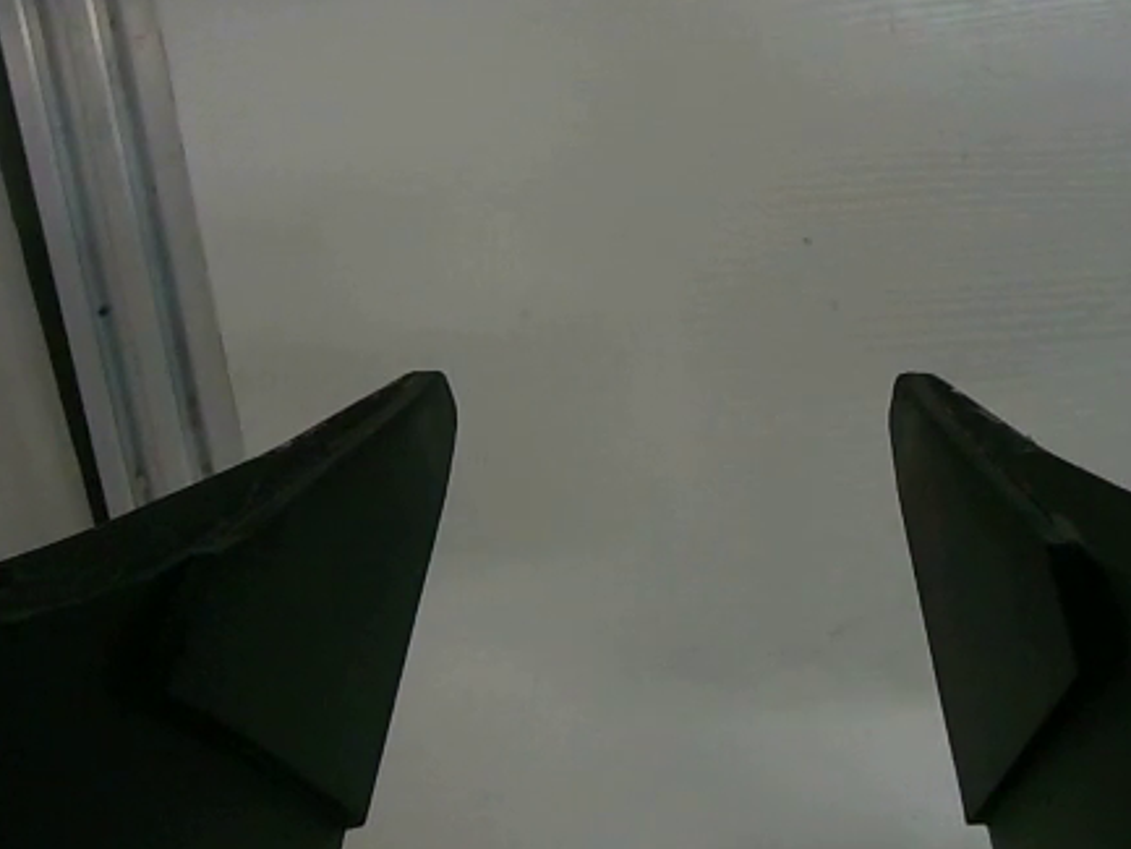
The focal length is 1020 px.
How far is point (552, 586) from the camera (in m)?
0.37
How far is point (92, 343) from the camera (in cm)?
34.3
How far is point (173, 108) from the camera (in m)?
0.33
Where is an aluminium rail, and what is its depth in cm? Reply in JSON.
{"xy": [92, 165], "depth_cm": 32.8}
